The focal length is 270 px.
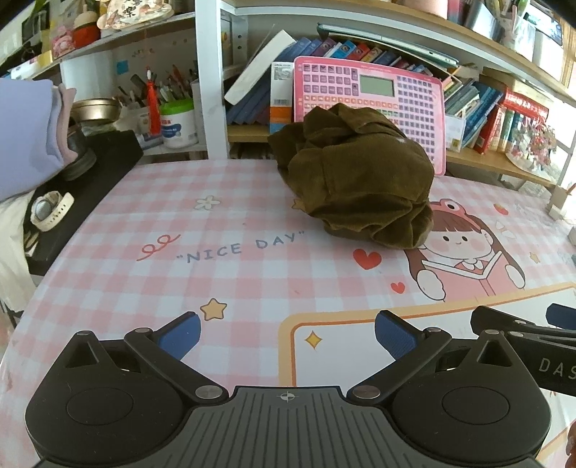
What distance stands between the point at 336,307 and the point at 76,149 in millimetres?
478

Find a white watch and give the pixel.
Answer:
[50,210]

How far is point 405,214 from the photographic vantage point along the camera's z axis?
0.271m

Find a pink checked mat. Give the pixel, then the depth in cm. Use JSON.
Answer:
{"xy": [230, 281], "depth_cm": 27.5}

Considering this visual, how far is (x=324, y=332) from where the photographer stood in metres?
0.234

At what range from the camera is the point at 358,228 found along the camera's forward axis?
10.91 inches

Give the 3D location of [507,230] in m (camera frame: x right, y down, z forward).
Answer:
(0.393, -0.032, 0.364)

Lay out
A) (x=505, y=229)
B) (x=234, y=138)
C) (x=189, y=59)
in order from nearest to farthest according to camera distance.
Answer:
(x=505, y=229) → (x=234, y=138) → (x=189, y=59)

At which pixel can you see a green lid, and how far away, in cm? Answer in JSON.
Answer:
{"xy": [178, 107], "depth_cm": 48.6}

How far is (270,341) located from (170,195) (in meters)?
0.299

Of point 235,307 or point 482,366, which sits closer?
point 482,366

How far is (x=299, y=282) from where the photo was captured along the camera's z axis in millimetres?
277

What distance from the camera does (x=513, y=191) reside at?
48.9cm

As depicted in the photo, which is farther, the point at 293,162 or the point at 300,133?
the point at 300,133

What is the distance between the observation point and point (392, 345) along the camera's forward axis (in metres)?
0.114

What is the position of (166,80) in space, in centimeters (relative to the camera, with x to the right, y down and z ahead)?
(-32.9, -45.2, 56.4)

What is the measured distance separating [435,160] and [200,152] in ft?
1.665

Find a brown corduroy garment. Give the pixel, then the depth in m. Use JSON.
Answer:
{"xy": [355, 179], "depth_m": 0.266}

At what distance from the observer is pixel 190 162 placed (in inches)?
19.33

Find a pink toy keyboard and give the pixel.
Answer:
(374, 104)

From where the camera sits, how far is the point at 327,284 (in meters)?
0.275

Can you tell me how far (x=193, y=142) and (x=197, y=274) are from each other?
0.389 metres
